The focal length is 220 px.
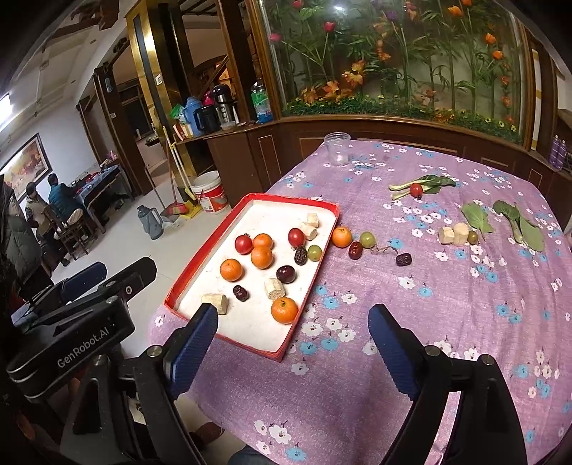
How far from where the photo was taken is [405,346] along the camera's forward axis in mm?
74

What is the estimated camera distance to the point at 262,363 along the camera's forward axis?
24.5 cm

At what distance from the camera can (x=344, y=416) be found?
18.0cm

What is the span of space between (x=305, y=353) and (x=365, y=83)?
1.479m

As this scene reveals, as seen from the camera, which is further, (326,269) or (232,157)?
(232,157)

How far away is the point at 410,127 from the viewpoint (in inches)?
41.49

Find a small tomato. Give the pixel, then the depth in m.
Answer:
(416, 190), 0.425 m

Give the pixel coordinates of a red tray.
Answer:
[323, 247]

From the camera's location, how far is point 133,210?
8.903ft

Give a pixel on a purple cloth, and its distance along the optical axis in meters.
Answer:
[410, 322], 0.247 meters

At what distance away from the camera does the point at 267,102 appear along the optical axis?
4.305 feet

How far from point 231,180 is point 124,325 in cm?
185.8

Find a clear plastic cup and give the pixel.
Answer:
(337, 149)

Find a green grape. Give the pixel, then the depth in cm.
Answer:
[368, 239], 34.7 cm

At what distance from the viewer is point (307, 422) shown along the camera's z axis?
17.9 centimetres

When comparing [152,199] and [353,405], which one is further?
[152,199]

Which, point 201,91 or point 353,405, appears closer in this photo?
point 353,405

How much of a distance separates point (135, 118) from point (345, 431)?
5861mm

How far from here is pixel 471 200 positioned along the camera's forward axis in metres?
0.399

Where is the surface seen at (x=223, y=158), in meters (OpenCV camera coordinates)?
(-0.560, -0.711, 1.632)

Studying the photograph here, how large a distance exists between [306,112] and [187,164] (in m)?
1.308

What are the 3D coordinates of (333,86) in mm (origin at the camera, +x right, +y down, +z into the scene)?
(265, -1019, 1110)
